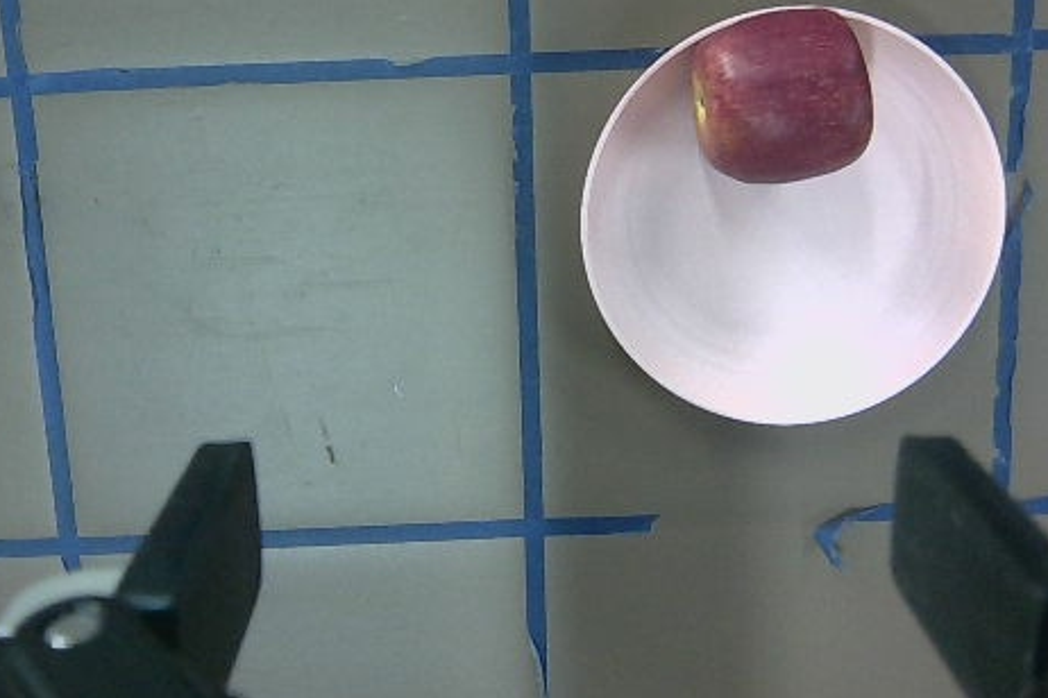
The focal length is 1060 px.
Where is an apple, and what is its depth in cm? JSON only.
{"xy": [779, 78], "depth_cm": 43.3}
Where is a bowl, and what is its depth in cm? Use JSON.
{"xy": [774, 302], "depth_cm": 52.2}
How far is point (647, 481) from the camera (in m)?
0.542
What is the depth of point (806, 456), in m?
0.541
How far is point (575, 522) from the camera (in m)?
0.546
